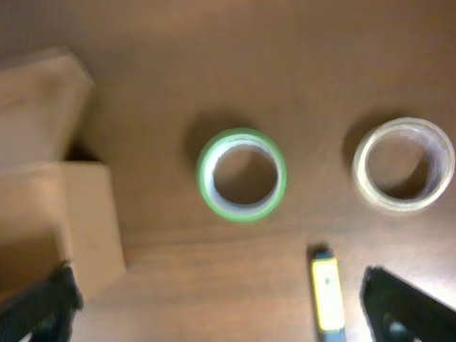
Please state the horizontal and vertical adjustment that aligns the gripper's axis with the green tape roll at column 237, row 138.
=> 0.014 m right; 0.036 m down
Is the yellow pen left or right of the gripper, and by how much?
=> 0.112 m right
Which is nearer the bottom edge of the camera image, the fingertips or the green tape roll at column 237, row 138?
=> the fingertips
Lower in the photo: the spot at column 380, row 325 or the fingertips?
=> the spot at column 380, row 325
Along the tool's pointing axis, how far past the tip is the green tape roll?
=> 0.244 m
